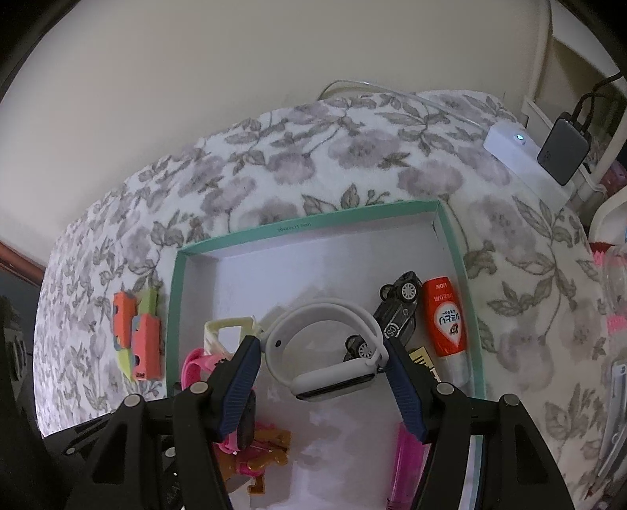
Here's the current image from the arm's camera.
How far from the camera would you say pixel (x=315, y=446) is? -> 13.3 cm
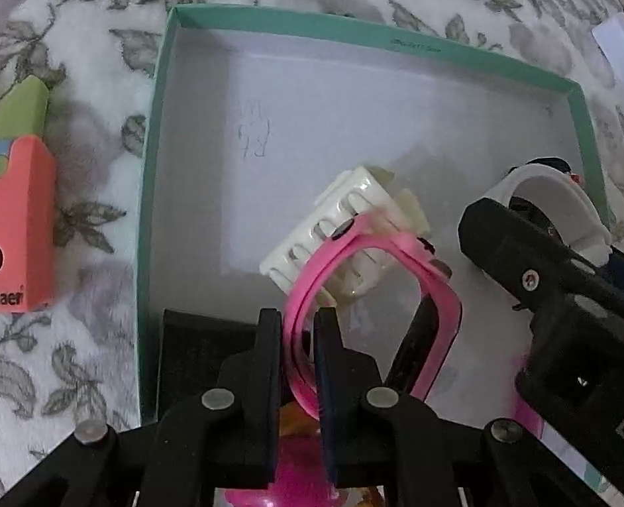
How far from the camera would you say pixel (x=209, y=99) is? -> 15.9 cm
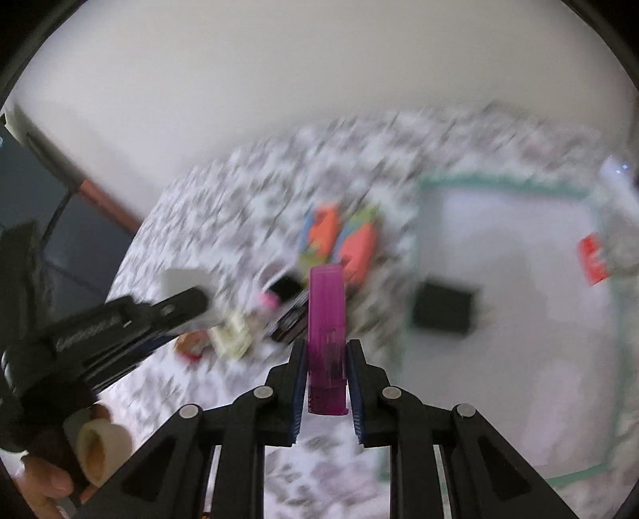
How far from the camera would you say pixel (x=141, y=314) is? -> 9.3 cm
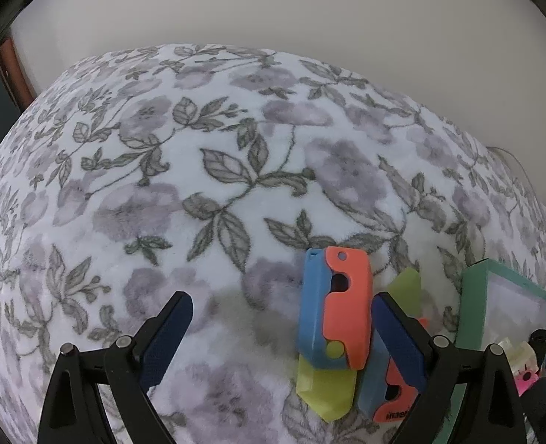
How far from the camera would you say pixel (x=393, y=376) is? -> 8.8 cm
